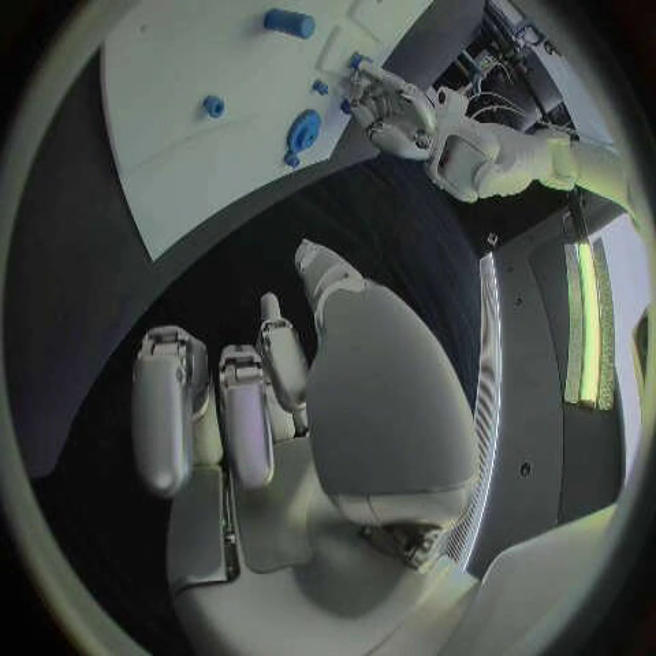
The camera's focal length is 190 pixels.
Is the surface at (176,306) farther from the camera than the surface at (215,267), or is it the other way around?
Answer:
surface at (215,267)
Measure how far the surface at (215,267) and the surface at (249,212) are from each other. Measure in cm. A rough figure will do. Number only.
Answer:
10
How much farther away does the surface at (435,260) sit than the surface at (249,212)? Measure in cm. A rough figure will do. Number only.
Answer:
89
If I'm looking through this camera, how far away is the surface at (459,304)? Measure in cm. A rough figure will do. Number only.
Answer:
127
